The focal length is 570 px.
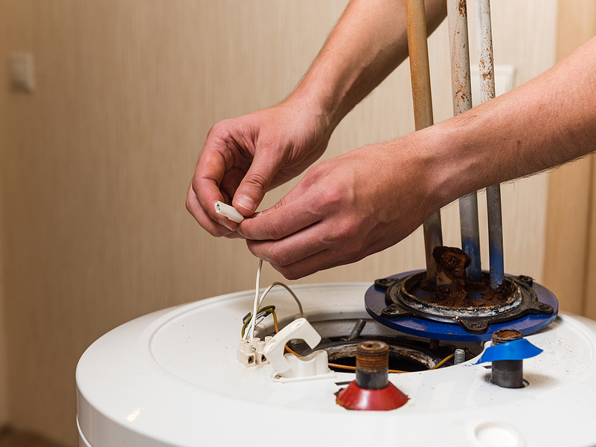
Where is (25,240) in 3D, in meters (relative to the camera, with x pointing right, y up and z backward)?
(-0.80, -0.05, -1.69)

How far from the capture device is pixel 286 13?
47.4 inches

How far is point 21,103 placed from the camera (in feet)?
5.25

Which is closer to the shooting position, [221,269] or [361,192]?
[361,192]

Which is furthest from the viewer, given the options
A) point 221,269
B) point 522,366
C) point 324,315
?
point 221,269

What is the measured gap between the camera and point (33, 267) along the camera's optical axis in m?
1.70

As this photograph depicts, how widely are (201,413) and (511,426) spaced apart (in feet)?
0.75

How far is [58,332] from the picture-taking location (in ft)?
5.54

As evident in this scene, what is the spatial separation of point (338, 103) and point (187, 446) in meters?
0.52

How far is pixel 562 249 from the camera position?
105 cm

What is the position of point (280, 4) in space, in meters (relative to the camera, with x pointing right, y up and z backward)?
(-0.04, 0.46, -1.21)

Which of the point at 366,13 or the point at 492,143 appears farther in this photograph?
the point at 366,13

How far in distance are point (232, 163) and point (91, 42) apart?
0.90 meters

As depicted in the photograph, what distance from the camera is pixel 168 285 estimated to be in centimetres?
147

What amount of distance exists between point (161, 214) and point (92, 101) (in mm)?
352

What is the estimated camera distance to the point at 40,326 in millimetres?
1719

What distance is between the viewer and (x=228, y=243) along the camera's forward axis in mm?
1354

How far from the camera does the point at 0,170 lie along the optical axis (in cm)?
167

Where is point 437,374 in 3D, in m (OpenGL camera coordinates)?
(0.12, -0.13, -0.49)

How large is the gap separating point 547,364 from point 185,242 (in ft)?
3.39

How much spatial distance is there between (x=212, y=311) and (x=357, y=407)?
1.01 feet

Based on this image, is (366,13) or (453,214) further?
(453,214)

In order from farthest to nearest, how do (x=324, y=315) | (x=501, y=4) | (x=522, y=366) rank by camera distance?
1. (x=501, y=4)
2. (x=324, y=315)
3. (x=522, y=366)
